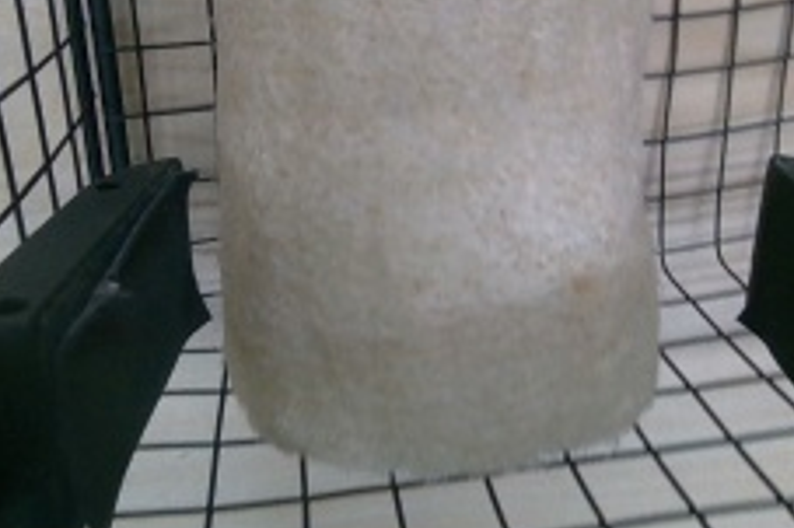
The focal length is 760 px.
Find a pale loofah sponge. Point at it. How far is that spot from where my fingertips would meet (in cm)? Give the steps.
Where the fingertips would meet: pixel (463, 204), depth ≈ 11.4 cm
Pale loofah sponge: pixel (438, 5), depth ≈ 8.1 cm
Forward = object depth − fingertip depth = 8.1 − 11.4 = -3.3 cm
Right of the fingertips ≈ -0.5 cm
Down from the fingertips ≈ -2.3 cm
Total distance = √(forward² + right² + down²) = √((-3.3)² + (-0.5)² + (-2.3)²) = 4.1 cm
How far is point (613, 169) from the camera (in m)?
0.092
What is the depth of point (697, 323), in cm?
17.9
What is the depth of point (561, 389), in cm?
9.2
